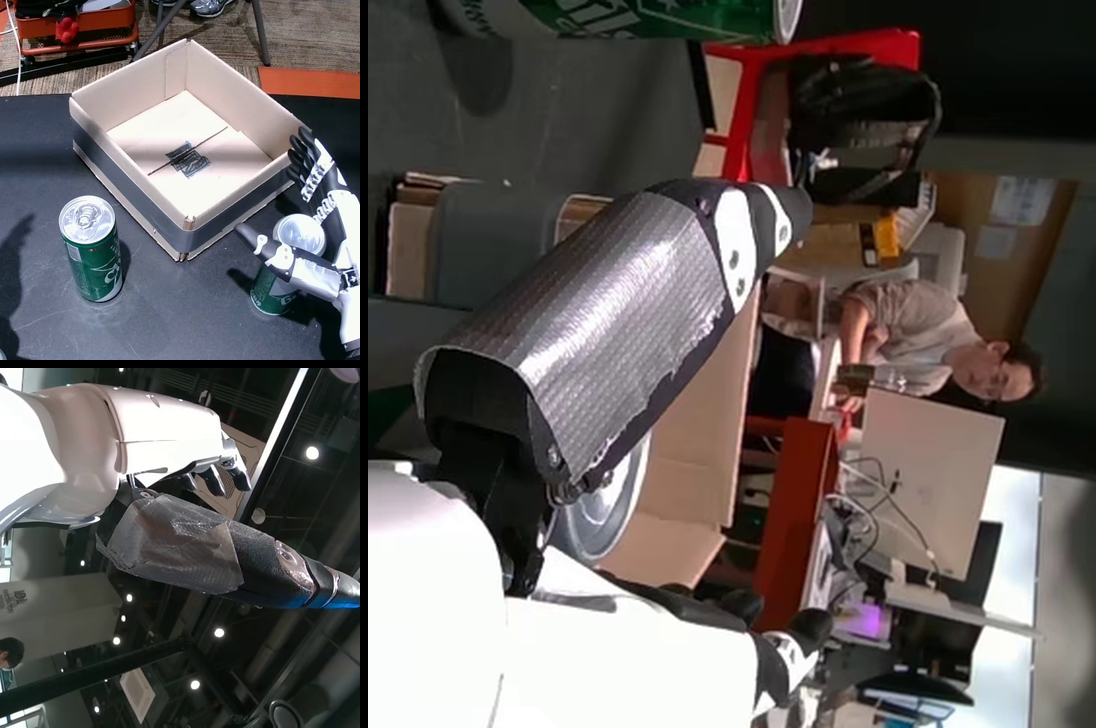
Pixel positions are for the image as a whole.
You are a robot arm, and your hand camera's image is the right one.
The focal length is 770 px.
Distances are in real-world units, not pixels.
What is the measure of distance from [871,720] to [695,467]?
4171 millimetres

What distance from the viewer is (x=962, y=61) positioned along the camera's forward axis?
3.186 metres

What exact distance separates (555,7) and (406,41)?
0.052m

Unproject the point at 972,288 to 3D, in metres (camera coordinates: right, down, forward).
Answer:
(1.321, -0.418, 4.350)

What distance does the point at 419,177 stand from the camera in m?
0.249

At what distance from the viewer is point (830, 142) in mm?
1801

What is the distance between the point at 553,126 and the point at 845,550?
4.196 feet

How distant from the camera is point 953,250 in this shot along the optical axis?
424.3cm

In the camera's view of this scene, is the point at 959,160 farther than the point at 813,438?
Yes

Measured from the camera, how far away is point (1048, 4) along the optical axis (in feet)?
9.678

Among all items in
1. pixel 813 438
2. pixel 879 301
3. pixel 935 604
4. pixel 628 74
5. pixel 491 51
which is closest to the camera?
pixel 491 51

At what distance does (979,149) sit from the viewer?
3.370 metres

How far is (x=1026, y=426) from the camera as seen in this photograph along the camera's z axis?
4.461m

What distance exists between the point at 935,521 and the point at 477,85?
5.541 feet

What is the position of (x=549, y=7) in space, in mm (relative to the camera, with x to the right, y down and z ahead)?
(-59, -116, 245)

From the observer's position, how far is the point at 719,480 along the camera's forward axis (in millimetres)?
456

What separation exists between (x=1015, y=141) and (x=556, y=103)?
3309mm

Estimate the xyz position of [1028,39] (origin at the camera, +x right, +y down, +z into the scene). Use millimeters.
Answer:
(1146, -1258, 3064)

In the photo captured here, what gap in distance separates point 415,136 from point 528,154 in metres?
0.086

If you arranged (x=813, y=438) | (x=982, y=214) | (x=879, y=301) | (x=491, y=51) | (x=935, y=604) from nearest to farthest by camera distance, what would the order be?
1. (x=491, y=51)
2. (x=813, y=438)
3. (x=935, y=604)
4. (x=879, y=301)
5. (x=982, y=214)

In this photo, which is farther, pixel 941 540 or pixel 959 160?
pixel 959 160

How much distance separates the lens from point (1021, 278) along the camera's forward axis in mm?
4230

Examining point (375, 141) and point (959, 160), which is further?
point (959, 160)
